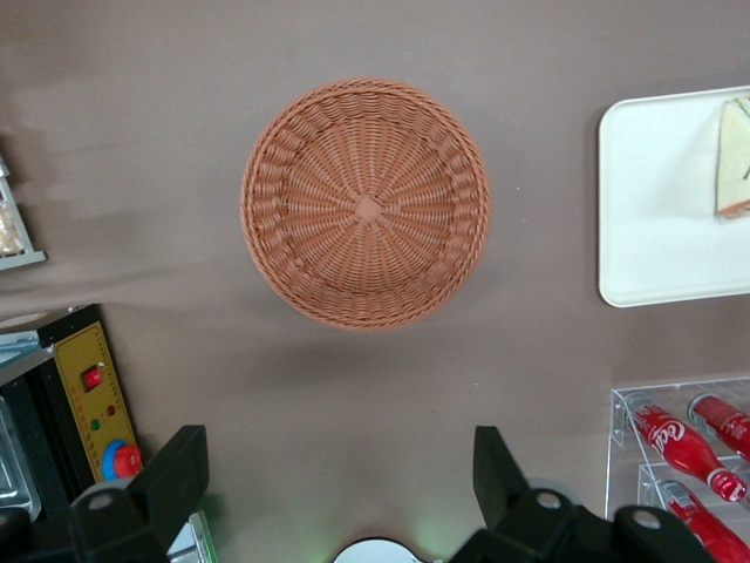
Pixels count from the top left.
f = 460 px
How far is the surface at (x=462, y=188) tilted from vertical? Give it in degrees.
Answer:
Approx. 34 degrees.
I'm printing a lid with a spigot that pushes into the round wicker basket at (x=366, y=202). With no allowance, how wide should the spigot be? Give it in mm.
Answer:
Approx. 276 millimetres.
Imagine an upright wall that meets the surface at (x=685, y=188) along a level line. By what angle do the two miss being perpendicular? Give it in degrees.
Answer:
Approx. 0 degrees.
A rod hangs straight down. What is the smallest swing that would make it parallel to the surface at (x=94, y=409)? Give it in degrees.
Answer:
Approx. 1 degree.
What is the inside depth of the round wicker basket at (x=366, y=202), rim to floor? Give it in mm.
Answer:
Approx. 49 millimetres.
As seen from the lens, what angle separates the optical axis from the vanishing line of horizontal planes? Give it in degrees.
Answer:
Approx. 78 degrees.
